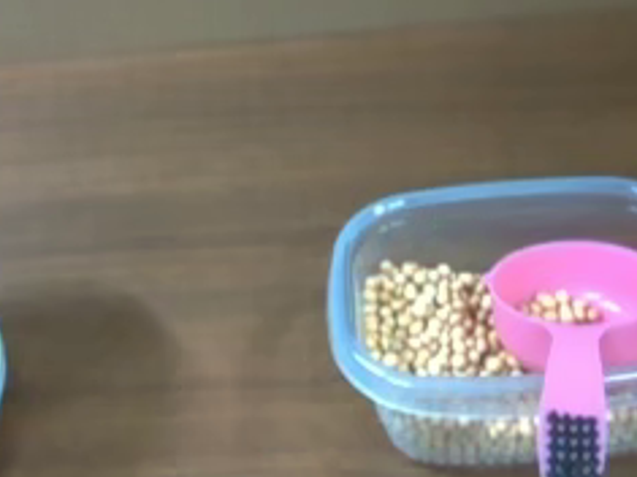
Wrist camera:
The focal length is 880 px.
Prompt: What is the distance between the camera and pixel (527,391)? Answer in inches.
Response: 12.4 inches

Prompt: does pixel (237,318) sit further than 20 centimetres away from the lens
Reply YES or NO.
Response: YES

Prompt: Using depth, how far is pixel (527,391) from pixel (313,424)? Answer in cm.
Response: 12.1 centimetres

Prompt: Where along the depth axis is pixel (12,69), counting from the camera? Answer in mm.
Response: 673 millimetres

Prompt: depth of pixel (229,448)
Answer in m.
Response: 0.399 metres

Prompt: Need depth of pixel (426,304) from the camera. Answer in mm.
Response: 394 millimetres

